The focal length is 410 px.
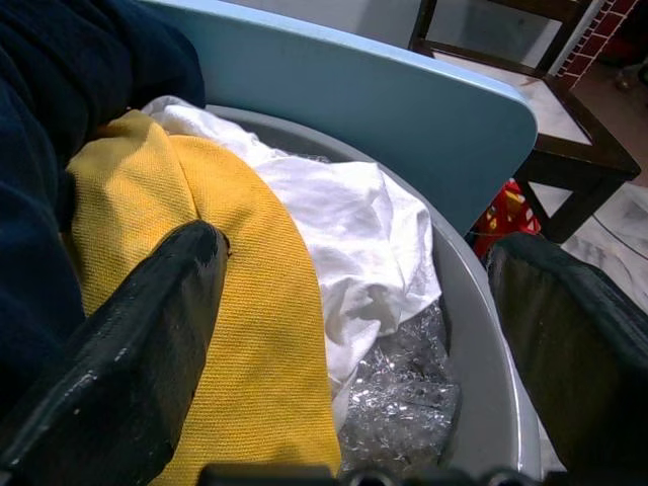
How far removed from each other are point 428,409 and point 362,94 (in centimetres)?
18.3

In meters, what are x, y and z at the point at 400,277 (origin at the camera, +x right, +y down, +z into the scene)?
(0.034, 0.018, 0.179)

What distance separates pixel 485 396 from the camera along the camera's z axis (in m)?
0.190

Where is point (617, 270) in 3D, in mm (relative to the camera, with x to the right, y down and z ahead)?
(828, 92, 1123)

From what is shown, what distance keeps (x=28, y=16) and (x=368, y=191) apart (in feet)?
0.484

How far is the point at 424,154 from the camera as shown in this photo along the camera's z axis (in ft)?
0.903

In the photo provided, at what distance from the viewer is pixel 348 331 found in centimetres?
17.8

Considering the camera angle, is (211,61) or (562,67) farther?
(562,67)

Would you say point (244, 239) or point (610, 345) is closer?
point (610, 345)

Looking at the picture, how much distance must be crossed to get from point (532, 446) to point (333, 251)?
11.6cm

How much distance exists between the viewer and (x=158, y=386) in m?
0.065

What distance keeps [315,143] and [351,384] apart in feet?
0.463

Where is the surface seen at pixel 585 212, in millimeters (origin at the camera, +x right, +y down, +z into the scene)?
(494, -49, 750)

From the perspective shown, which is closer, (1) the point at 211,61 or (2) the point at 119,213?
(2) the point at 119,213

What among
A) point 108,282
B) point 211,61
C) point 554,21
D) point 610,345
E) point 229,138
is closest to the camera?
point 610,345

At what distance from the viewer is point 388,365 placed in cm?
19.7

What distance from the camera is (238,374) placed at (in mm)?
130

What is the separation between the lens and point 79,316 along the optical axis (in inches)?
4.20

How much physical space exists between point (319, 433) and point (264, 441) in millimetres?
23

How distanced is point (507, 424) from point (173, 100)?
221mm

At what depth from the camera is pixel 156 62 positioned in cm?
19.8

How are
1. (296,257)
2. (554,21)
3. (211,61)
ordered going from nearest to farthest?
(296,257) < (211,61) < (554,21)

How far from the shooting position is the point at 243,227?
147mm
